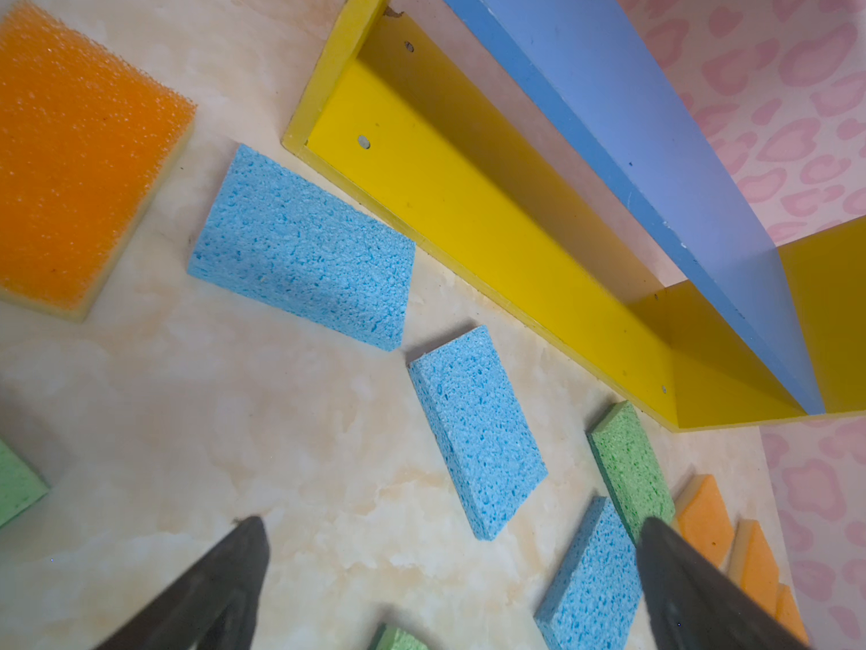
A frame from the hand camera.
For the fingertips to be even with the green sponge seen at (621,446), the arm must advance 207 millimetres.
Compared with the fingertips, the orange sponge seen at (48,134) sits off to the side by 164 millimetres left.
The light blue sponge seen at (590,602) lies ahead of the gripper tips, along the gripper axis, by 105 millimetres.
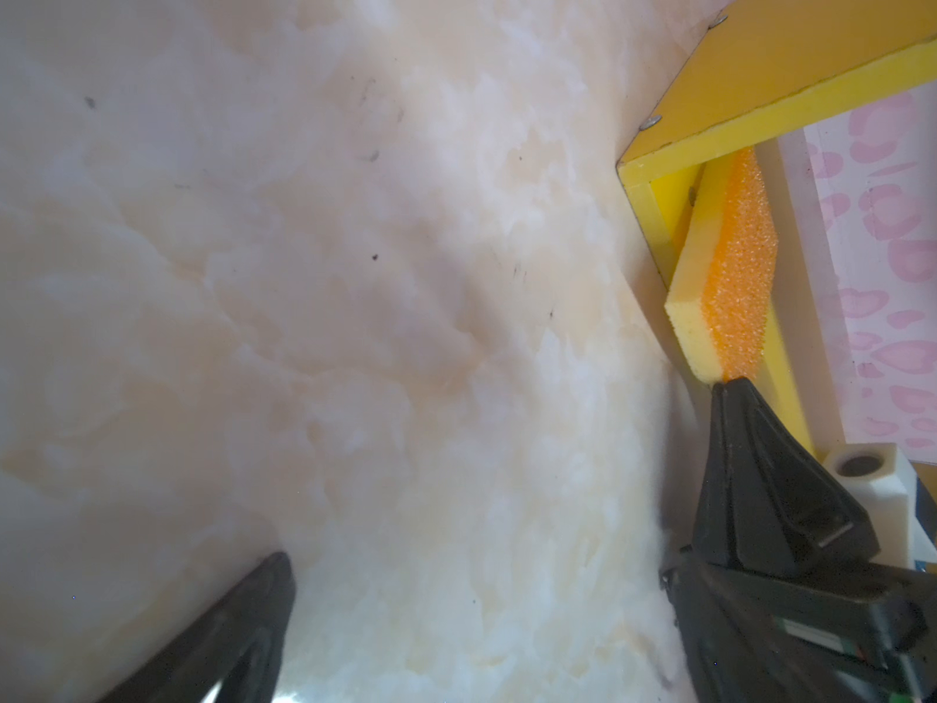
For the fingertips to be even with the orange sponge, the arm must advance 106 millimetres.
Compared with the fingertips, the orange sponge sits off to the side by 110 millimetres right.
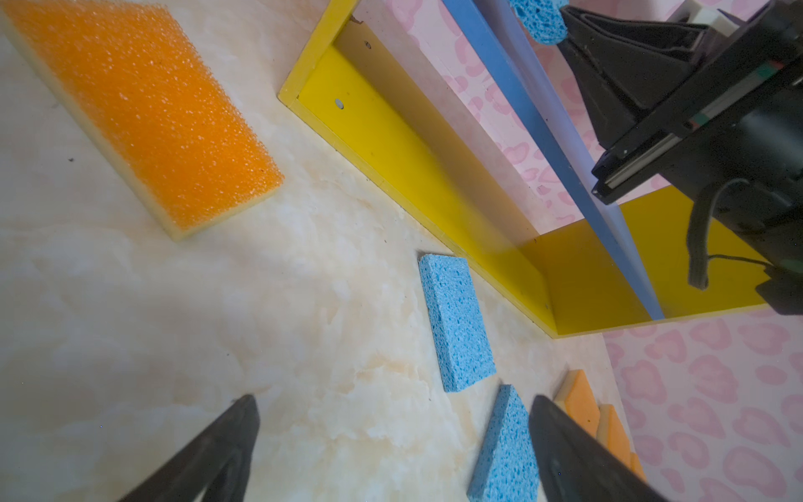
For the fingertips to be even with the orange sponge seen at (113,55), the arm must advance 106 millimetres.
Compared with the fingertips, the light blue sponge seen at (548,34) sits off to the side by 98 millimetres right.
